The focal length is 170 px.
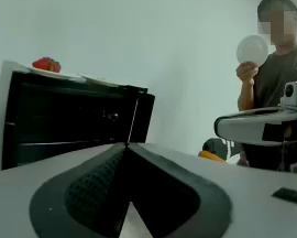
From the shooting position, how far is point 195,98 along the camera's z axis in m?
1.515

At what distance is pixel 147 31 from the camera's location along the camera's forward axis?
3.626ft

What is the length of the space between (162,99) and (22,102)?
3.746 feet

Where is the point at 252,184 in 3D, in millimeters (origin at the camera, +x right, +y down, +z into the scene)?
(46, 32, 73)

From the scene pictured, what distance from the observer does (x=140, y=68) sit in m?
1.187

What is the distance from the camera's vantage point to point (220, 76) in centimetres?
158.2

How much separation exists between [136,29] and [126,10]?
15.7cm

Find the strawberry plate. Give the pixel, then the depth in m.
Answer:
(45, 66), 0.314 m

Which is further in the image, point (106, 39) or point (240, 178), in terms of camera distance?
point (106, 39)

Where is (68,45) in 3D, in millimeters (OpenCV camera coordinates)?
(-515, -448, 913)

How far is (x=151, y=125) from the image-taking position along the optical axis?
4.573 ft

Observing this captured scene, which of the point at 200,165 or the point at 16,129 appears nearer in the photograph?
the point at 200,165

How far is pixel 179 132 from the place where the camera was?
1.555 m

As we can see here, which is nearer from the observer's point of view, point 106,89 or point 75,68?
point 106,89

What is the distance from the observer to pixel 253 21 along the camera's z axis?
1585 mm

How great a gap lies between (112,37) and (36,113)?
833mm

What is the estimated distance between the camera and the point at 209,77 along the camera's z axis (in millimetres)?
1519

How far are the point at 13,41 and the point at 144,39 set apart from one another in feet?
2.993
